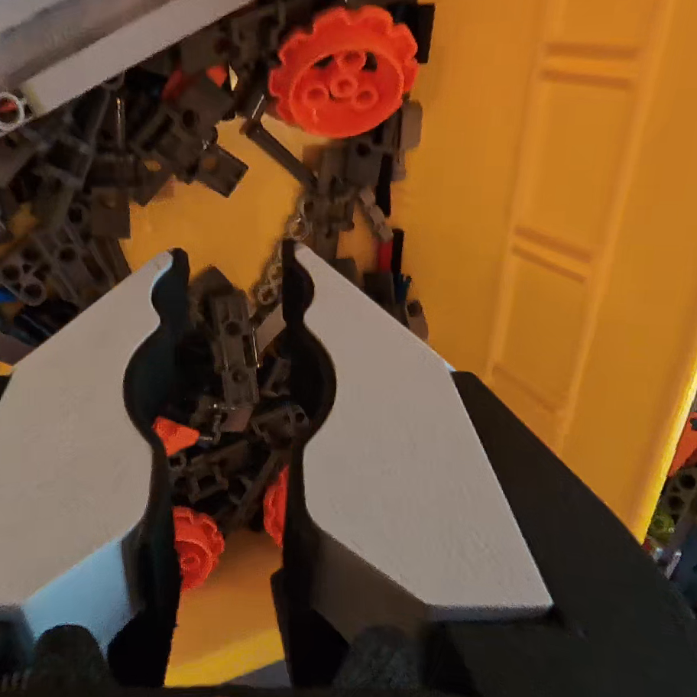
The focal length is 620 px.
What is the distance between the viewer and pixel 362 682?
0.197ft

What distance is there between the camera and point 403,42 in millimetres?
160

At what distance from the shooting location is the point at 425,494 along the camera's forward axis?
0.261 feet

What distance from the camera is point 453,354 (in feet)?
0.713

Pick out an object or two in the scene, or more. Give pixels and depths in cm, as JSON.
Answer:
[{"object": "small orange gear", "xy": [345, 77], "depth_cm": 16.2}, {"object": "yellow bin", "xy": [562, 51], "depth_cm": 15.3}]

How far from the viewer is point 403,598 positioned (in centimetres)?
6.8

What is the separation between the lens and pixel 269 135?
17.6 centimetres

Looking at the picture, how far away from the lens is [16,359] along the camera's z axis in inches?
6.33

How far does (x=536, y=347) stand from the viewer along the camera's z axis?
18.7 cm
